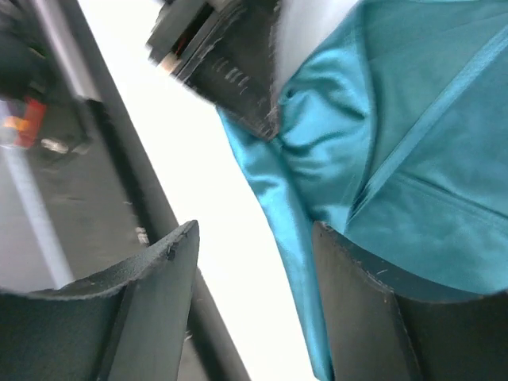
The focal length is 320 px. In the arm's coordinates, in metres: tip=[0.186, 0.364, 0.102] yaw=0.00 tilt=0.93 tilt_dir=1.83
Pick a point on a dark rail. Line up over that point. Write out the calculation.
Dark rail: pixel (121, 163)
Where the gripper would land: (285, 214)
Error right in the image ~ -0.163 m
Error up in the image ~ 0.042 m
Image right, in the arm's axes = (cos(yaw), sin(yaw)) = (cos(0.00), sin(0.00)) = (1.000, 0.000)
Image up, in the arm's axes = (-sin(yaw), cos(yaw)) = (0.000, 1.000)
Move = error right * image right + error up * image up = -0.163 * (1.000, 0.000) + 0.042 * (0.000, 1.000) = (-0.163, 0.042) m
Goal = tip + move = (0.186, 0.364) + (-0.163, 0.042) = (0.023, 0.406) m
Distance to move = sqrt((-0.163)**2 + 0.042**2) = 0.168 m
Lined up before moving (within 0.02 m)? 0.168 >= 0.02, so no
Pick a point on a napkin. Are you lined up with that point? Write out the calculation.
Napkin: pixel (405, 135)
Where the gripper would land: (285, 214)
Error right in the image ~ 0.078 m
Error up in the image ~ 0.052 m
Image right, in the arm's axes = (cos(yaw), sin(yaw)) = (cos(0.00), sin(0.00)) = (1.000, 0.000)
Image up, in the arm's axes = (-sin(yaw), cos(yaw)) = (0.000, 1.000)
Move = error right * image right + error up * image up = 0.078 * (1.000, 0.000) + 0.052 * (0.000, 1.000) = (0.078, 0.052) m
Goal = tip + move = (0.186, 0.364) + (0.078, 0.052) = (0.264, 0.416) m
Distance to move = sqrt(0.078**2 + 0.052**2) = 0.094 m
Lined up (within 0.02 m)? 0.094 >= 0.02, so no
